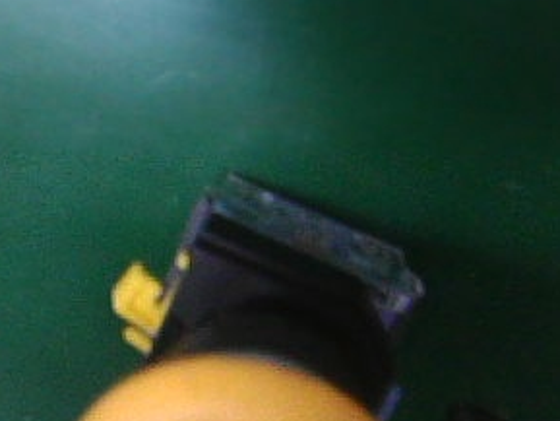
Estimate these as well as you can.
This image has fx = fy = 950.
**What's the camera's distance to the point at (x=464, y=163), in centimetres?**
approximately 15.7 centimetres

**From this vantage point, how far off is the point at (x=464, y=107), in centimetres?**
approximately 15.5 centimetres

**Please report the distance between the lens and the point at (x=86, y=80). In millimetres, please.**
approximately 156 millimetres

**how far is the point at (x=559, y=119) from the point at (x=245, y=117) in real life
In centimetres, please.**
approximately 4.9 centimetres

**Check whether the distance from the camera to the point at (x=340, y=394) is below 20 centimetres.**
yes

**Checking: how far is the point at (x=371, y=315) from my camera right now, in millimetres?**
approximately 144 millimetres

